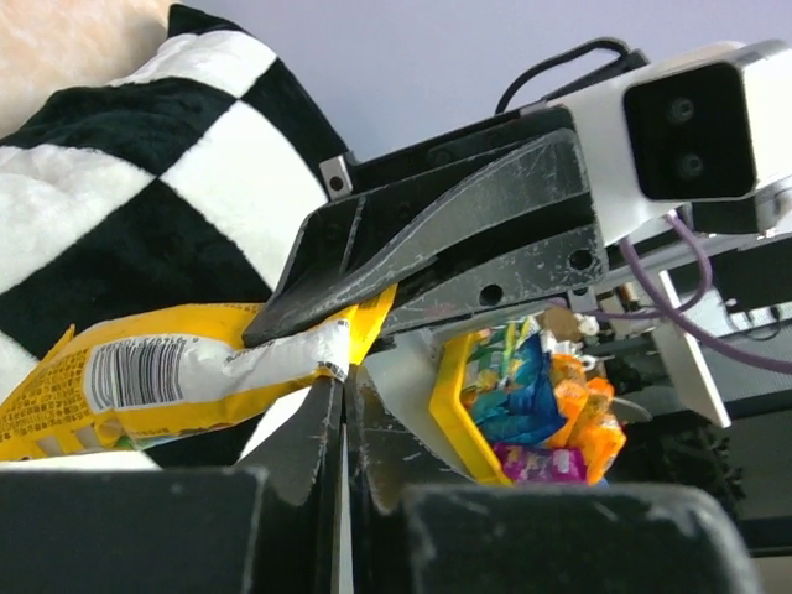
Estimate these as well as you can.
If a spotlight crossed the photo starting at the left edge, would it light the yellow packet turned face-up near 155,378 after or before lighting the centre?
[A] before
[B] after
[A]
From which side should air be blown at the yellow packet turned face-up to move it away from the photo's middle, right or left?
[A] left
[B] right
[B]
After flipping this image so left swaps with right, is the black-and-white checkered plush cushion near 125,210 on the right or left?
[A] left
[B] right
[B]
